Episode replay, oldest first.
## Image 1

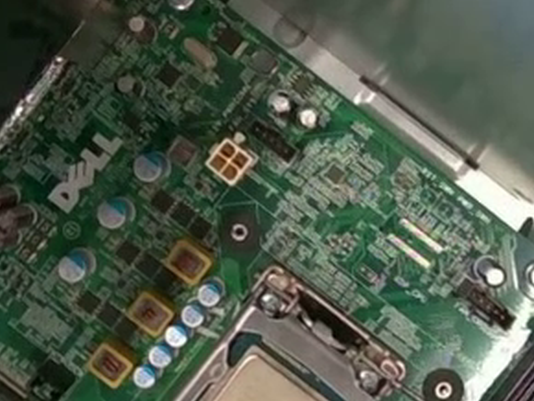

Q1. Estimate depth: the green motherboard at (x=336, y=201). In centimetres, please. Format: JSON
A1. {"answer_cm": 21.3}

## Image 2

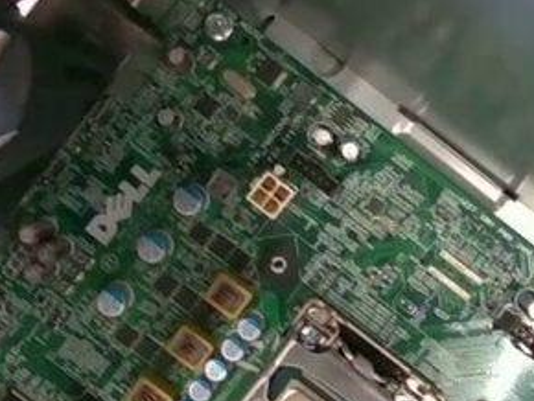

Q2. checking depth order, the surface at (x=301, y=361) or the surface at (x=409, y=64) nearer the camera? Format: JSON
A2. {"answer": "surface at (x=409, y=64)"}

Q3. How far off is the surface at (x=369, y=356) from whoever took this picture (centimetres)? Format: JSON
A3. {"answer_cm": 21.0}

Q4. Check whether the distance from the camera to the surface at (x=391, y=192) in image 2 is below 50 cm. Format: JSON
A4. {"answer": true}

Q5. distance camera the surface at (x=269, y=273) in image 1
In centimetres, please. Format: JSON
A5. {"answer_cm": 21.0}

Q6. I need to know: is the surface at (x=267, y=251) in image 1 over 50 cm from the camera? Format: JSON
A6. {"answer": false}

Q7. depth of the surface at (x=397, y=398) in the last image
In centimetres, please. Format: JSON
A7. {"answer_cm": 21.0}

